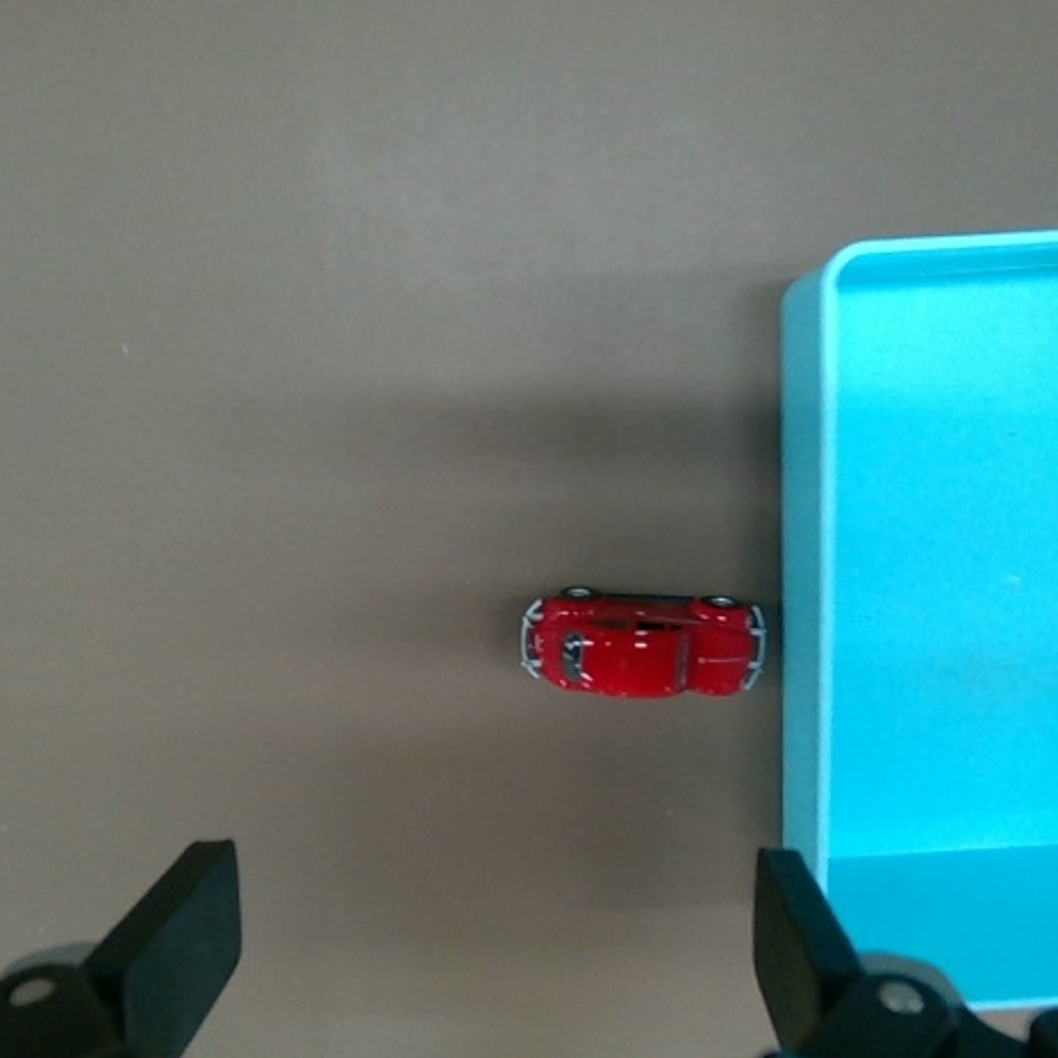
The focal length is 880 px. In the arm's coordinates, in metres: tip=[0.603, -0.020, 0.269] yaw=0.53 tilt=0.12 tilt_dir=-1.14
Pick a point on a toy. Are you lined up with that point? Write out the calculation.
Toy: pixel (594, 642)
Spot straight below the gripper: (541, 542)
Gap right in the picture ≈ 0.025 m
Gap up in the picture ≈ -0.039 m
Picture right, in the arm's axes = (cos(yaw), sin(yaw)) = (cos(0.53), sin(0.53)) = (0.863, 0.506)
Picture up, in the arm's axes = (-sin(yaw), cos(yaw)) = (-0.506, 0.863)
Move = gap right × picture right + gap up × picture up = 0.025 × (0.863, 0.506) + (-0.039) × (-0.506, 0.863) = (0.041, -0.021) m
Target = tip + move = (0.603, -0.020) + (0.041, -0.021) = (0.644, -0.041) m
Distance to move = √(0.041² + (-0.021)²) = 0.046 m
Lined up (within 0.02 m)? 0.046 ≥ 0.02, so no
